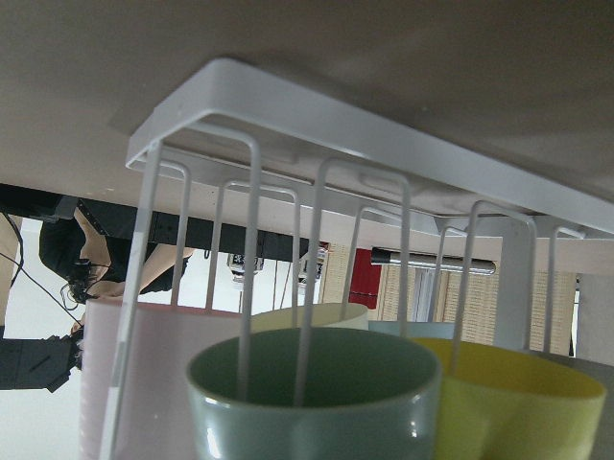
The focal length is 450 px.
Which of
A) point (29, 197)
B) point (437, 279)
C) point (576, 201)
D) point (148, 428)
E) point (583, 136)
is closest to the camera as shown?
point (583, 136)

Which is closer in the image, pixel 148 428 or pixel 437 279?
pixel 148 428

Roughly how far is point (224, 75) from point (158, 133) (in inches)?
2.02

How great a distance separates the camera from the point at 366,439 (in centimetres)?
10.0

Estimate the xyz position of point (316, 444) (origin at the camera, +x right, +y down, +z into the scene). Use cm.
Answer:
(0.2, 4.6, 9.8)

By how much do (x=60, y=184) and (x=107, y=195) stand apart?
0.184ft

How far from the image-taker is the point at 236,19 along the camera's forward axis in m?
0.095

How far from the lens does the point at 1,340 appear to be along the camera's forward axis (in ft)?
3.450

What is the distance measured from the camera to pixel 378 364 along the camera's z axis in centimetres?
15.4

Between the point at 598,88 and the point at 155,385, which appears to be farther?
the point at 155,385

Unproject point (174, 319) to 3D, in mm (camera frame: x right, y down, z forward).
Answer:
(-53, 35, 178)

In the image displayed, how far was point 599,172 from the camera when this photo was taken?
0.548 feet

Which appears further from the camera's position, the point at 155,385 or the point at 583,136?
the point at 155,385

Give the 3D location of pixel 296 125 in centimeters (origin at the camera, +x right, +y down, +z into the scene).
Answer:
(-0.3, -2.9, 12.0)

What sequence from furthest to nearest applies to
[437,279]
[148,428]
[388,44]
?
[437,279]
[148,428]
[388,44]

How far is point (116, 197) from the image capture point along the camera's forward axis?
54.0 cm

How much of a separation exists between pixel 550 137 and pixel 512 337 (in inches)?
6.73

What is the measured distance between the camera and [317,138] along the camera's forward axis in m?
0.124

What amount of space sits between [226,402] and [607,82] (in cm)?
11.3

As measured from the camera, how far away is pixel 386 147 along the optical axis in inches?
5.42

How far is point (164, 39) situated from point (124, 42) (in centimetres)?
1.3

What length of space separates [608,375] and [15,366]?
4.079 ft

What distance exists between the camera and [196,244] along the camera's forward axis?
0.701 meters
